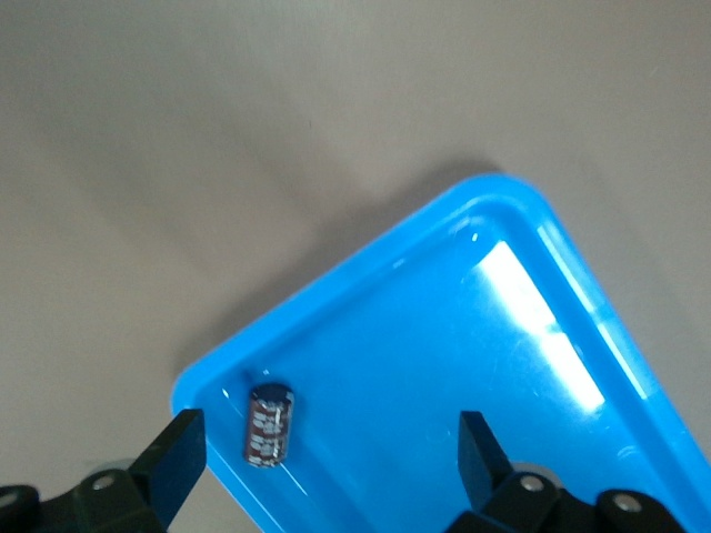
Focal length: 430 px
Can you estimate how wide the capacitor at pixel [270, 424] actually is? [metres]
0.027 metres

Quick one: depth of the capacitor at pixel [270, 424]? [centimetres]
26.9 centimetres

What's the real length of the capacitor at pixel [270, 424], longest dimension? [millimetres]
52 millimetres

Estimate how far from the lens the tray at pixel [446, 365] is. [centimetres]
28.2 centimetres

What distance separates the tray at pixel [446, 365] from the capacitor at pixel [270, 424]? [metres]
0.118 metres

